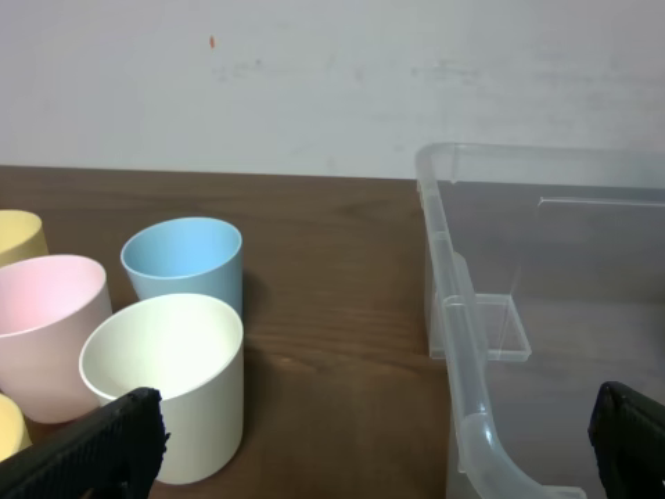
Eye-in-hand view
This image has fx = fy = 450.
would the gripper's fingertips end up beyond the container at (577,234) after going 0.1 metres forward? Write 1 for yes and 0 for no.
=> 0
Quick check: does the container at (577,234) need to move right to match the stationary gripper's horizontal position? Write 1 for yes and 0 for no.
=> 0
